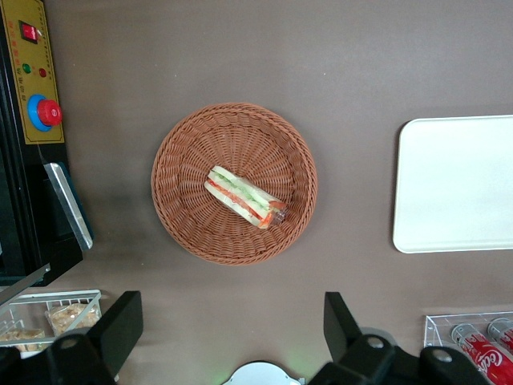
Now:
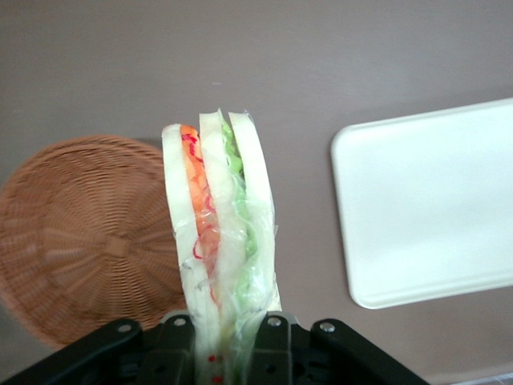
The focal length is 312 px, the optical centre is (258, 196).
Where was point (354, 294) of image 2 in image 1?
[394, 241]
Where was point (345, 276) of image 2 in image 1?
[390, 227]
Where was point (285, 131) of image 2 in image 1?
[368, 116]
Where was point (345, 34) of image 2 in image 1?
[426, 48]
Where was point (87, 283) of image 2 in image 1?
[208, 208]
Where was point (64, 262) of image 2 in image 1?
[194, 191]
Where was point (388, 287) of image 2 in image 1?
[419, 240]
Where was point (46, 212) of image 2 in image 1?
[188, 152]
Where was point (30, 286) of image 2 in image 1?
[171, 204]
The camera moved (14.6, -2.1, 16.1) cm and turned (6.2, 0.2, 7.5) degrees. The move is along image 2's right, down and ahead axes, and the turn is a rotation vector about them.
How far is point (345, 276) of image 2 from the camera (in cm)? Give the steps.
In image 1: (390, 227)
Lens distortion: small
Corrected for the turn = (390, 227) rotated by (-6.2, -0.2, -7.5) degrees = (396, 244)
Disparity in x = 396 − 345 = 51 px
Pixels from centre = 396 − 258 = 138 px
Depth = (focal length × move right − pixels from centre × move ahead) ÷ disparity = (312 × 14.6 − 138 × 16.1) ÷ 51 = (4555.2 − 2221.8) ÷ 51 = 2333.4 ÷ 51 = 45.8 cm
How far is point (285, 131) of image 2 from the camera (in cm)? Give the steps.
In image 1: (368, 116)
Lens distortion: small
Corrected for the turn = (368, 116) rotated by (-6.2, -0.2, -7.5) degrees = (355, 138)
Disparity in x = 355 − 285 = 70 px
Pixels from centre = 355 − 258 = 97 px
Depth = (focal length × move right − pixels from centre × move ahead) ÷ disparity = (312 × 14.6 − 97 × 16.1) ÷ 70 = (4555.2 − 1561.7) ÷ 70 = 2993.5 ÷ 70 = 42.8 cm
